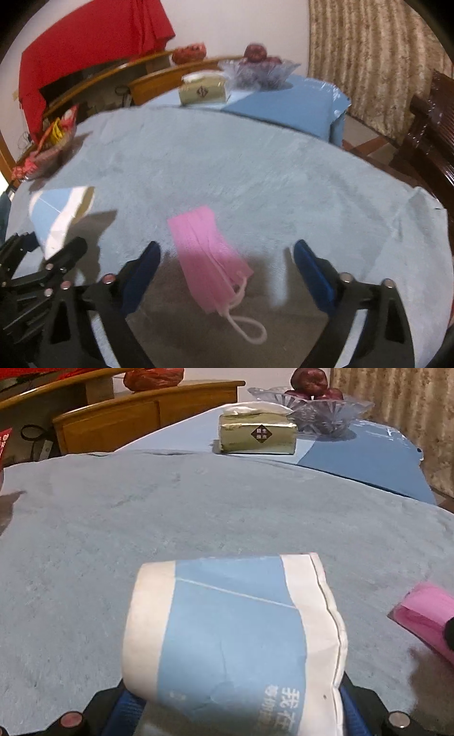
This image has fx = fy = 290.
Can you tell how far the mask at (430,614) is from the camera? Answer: 148 mm
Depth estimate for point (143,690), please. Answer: 77 mm
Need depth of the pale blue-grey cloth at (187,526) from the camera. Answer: 265 mm
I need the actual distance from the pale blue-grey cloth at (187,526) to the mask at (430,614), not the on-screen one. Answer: 209 mm
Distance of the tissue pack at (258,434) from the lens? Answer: 412 mm
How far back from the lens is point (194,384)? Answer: 1074 mm
